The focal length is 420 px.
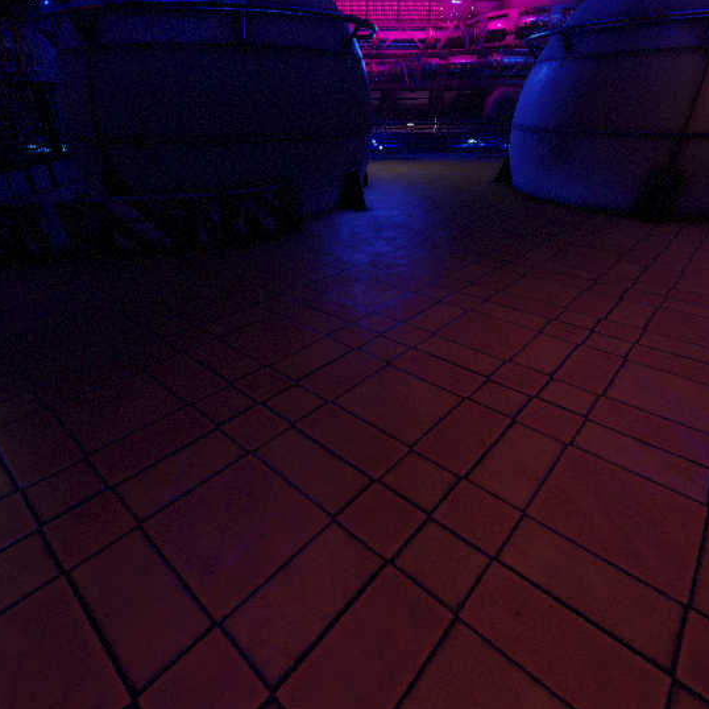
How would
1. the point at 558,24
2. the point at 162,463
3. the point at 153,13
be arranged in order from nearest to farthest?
the point at 162,463
the point at 153,13
the point at 558,24

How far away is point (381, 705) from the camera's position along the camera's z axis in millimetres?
1902

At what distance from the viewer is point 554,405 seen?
12.7 feet

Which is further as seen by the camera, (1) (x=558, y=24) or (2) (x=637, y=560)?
(1) (x=558, y=24)

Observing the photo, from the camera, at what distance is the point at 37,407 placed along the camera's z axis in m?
3.61

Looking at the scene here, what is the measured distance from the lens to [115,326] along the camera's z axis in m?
4.97

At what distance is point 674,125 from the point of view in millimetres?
9096

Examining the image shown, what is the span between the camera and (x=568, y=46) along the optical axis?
10258 mm

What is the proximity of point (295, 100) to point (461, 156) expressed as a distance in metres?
16.3

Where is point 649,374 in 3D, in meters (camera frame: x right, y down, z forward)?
(2.90, 0.20, 4.33)

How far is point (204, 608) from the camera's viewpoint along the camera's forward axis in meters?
2.22

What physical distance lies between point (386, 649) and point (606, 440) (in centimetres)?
243

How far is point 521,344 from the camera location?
15.7 ft

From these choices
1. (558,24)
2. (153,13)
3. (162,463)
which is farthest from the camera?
(558,24)

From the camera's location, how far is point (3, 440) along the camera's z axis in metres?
3.24

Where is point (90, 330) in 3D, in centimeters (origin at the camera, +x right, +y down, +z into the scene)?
(-316, -29, 488)

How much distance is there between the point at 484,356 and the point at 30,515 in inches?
162

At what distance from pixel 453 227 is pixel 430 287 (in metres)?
3.64

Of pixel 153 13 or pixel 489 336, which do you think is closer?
pixel 489 336

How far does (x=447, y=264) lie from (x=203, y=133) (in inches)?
204

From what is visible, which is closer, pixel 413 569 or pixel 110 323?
pixel 413 569

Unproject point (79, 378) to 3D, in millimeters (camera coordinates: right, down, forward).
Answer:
(-2708, 241, 4007)

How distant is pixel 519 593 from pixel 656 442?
195cm
